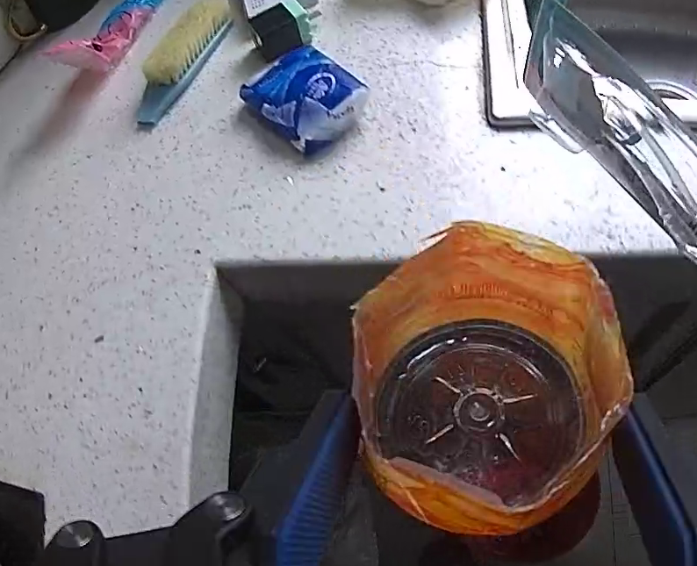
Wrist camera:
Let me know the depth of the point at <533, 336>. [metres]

about 0.093m

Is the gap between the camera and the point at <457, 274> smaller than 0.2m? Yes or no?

yes

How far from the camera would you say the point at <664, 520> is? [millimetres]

about 66mm

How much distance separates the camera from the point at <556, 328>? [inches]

about 3.7in

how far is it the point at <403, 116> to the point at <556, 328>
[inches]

about 9.8in

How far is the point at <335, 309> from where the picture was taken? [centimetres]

about 33.0cm

